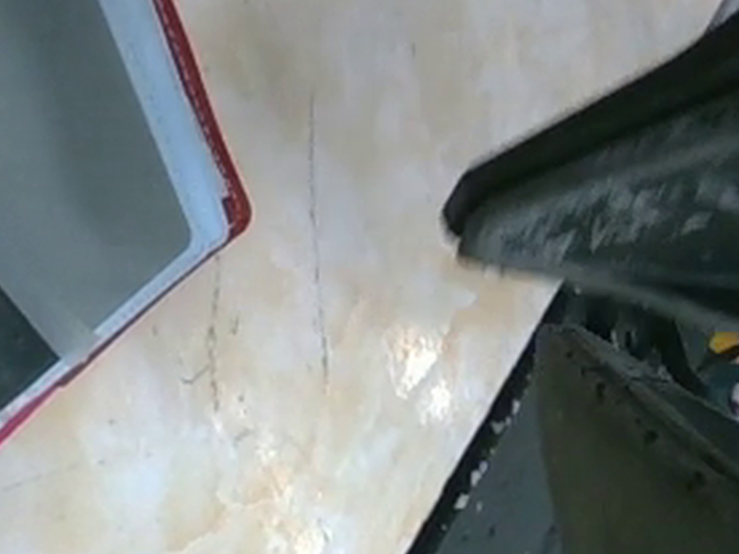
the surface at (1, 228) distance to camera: 17.9 cm
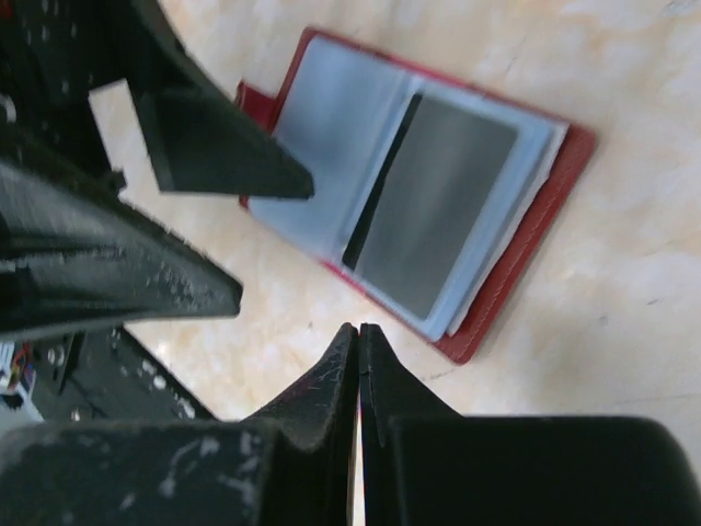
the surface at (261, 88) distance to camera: 27.2 cm
